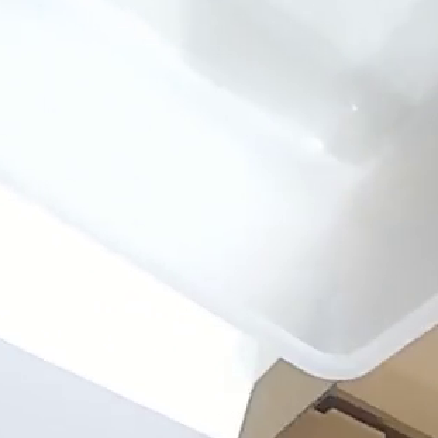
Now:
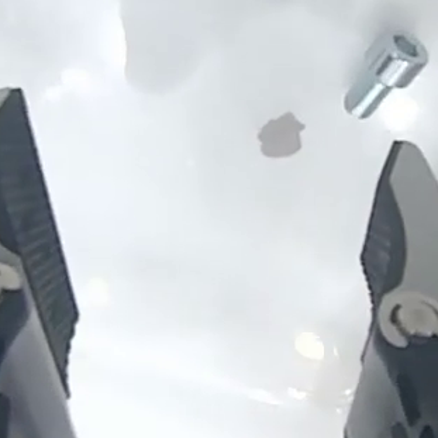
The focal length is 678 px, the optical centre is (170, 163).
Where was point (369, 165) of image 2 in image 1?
out of view
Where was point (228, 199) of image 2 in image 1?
out of view
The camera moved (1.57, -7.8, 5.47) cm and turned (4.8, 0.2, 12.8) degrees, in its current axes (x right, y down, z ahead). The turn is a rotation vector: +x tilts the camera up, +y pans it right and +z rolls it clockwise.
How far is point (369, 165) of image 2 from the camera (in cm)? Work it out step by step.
Match in image 1: out of view, so can't triangulate
Estimated depth ≈ 17.3 cm
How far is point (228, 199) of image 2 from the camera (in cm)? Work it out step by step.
Match in image 1: out of view, so can't triangulate
Estimated depth ≈ 18.5 cm
